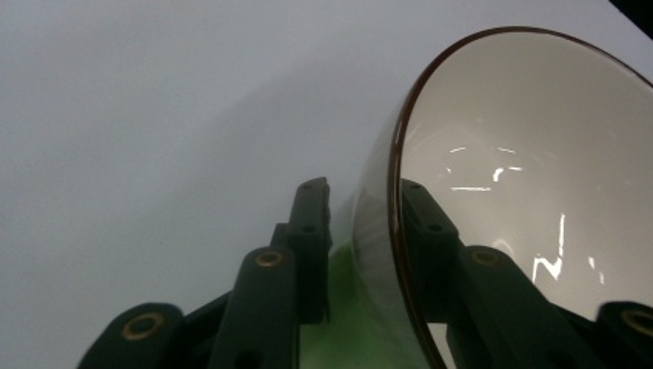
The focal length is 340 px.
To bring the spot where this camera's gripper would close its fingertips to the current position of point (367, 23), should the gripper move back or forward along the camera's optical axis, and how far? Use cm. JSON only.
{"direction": "forward", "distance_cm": 5.9}

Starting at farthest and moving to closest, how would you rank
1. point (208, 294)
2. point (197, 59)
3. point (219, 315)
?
point (197, 59) → point (208, 294) → point (219, 315)

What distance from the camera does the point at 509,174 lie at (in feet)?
0.41

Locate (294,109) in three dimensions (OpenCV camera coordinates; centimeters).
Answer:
(-1.4, -3.2, 14.2)

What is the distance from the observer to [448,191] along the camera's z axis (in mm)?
122

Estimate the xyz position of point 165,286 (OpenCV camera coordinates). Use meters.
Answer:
(-0.052, 0.033, 0.107)

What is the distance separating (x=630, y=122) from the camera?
0.369ft

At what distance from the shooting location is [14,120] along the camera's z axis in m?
0.11

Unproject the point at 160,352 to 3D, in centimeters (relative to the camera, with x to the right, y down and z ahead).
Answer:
(-2.7, 2.7, 5.3)

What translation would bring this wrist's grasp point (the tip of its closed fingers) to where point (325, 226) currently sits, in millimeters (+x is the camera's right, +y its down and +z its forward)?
(-10, 3, -28)

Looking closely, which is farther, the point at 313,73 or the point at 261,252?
the point at 313,73

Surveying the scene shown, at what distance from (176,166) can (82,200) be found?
0.099 feet

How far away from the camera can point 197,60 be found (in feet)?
0.45

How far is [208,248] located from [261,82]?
0.07m

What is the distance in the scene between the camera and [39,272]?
98 mm

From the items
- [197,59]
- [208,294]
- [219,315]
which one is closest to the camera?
[219,315]

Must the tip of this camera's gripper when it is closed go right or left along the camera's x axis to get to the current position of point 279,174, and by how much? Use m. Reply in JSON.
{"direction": "left", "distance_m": 0.028}

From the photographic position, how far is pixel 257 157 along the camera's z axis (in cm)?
13.0

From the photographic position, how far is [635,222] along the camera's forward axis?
12.3 centimetres

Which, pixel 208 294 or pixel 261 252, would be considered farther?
pixel 208 294

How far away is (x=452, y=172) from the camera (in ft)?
0.39

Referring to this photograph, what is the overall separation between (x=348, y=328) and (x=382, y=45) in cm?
13.5

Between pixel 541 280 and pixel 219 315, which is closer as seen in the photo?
pixel 219 315

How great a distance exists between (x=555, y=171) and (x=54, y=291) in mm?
172

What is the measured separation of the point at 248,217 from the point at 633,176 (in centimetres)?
14.0

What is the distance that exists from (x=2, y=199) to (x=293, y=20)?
0.13 metres

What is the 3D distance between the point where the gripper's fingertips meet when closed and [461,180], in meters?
0.04
